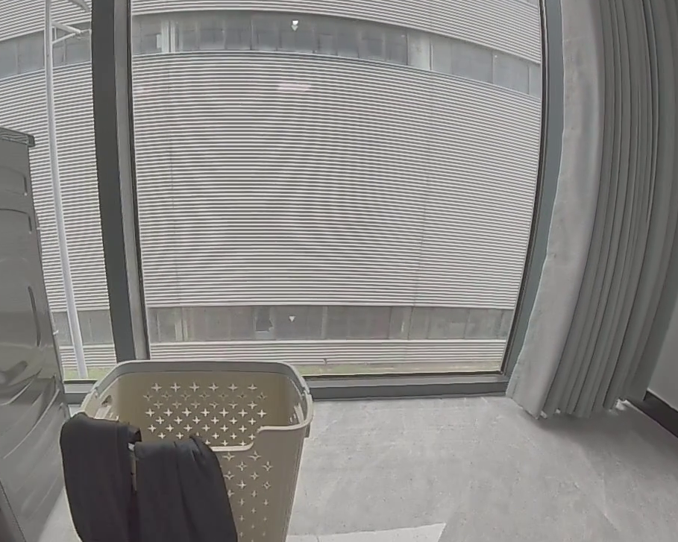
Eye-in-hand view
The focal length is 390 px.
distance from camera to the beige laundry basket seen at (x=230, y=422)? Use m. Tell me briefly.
The beige laundry basket seen at (x=230, y=422) is at a depth of 0.746 m.
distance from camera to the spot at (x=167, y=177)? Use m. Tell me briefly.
The spot at (x=167, y=177) is at a depth of 1.143 m.
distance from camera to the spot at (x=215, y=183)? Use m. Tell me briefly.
The spot at (x=215, y=183) is at a depth of 1.192 m.
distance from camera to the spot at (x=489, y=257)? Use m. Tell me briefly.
The spot at (x=489, y=257) is at a depth of 1.528 m.
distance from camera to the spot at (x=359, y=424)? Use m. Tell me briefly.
The spot at (x=359, y=424) is at a depth of 1.194 m.
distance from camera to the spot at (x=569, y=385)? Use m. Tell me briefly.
The spot at (x=569, y=385) is at a depth of 1.341 m.
